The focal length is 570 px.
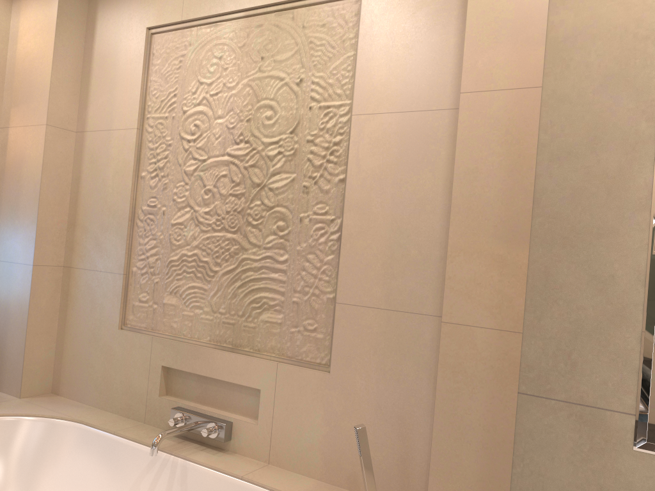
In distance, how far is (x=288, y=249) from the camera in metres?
2.06

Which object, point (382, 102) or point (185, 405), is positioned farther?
point (185, 405)

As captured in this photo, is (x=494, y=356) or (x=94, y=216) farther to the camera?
(x=94, y=216)

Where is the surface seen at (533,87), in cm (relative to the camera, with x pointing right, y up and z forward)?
(54, 41, 148)

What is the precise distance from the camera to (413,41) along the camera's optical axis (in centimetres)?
183

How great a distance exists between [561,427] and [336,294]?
4.15ft

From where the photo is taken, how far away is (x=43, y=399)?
8.38ft

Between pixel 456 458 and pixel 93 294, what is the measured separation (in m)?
1.78

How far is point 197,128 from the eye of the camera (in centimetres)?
233

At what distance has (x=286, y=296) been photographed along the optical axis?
2.05 metres

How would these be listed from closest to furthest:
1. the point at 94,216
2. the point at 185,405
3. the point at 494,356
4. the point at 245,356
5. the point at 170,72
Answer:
1. the point at 494,356
2. the point at 245,356
3. the point at 185,405
4. the point at 170,72
5. the point at 94,216

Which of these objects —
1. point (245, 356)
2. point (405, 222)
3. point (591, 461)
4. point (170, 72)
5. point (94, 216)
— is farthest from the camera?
point (94, 216)

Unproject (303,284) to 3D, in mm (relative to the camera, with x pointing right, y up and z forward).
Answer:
(-85, -140, 2016)

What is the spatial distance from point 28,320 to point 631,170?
8.44ft

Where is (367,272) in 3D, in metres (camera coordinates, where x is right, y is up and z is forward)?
(0.13, -0.09, 1.86)

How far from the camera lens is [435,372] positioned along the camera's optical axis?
5.66 ft

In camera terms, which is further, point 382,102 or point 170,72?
point 170,72

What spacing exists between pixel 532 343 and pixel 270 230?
58.1 inches

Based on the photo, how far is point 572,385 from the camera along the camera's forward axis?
69 cm

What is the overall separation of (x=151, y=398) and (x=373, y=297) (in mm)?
1098

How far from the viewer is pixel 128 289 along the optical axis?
8.12 feet

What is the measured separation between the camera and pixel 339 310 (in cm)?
191

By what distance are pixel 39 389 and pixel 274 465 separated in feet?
4.27
